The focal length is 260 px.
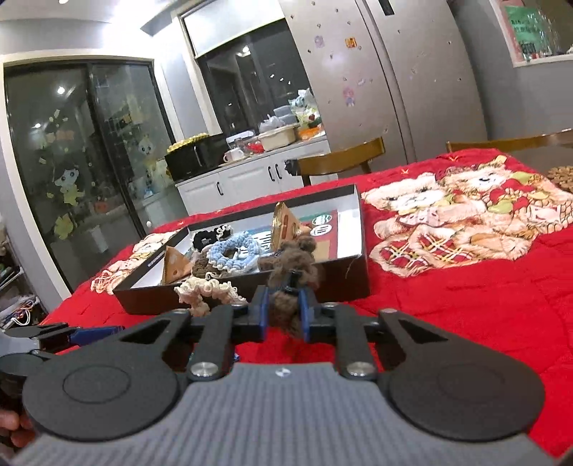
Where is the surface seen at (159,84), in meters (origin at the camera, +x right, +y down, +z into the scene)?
(-1.219, -1.419, 2.164)

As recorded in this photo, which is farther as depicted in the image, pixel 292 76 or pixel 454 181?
pixel 292 76

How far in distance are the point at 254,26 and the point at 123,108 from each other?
1328mm

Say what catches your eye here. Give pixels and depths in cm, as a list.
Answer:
- brown fuzzy scrunchie [290, 283]: 13.7 cm

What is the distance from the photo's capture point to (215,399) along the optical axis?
0.149 feet

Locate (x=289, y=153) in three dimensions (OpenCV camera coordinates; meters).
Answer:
(0.041, -0.515, 1.813)

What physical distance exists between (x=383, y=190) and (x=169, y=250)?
1.159 feet

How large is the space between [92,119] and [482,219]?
7.349ft

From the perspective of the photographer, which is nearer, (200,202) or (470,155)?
(470,155)

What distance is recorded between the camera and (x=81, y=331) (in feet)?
0.65

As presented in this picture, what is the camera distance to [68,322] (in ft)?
1.10

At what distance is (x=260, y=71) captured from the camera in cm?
205.0

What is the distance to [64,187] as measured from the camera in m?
1.28

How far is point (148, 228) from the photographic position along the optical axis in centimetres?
198.3

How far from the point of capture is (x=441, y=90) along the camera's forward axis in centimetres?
107.4

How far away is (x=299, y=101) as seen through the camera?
184.5cm

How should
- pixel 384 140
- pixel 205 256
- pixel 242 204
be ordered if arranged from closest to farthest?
pixel 205 256
pixel 242 204
pixel 384 140

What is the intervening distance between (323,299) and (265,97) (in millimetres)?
2269
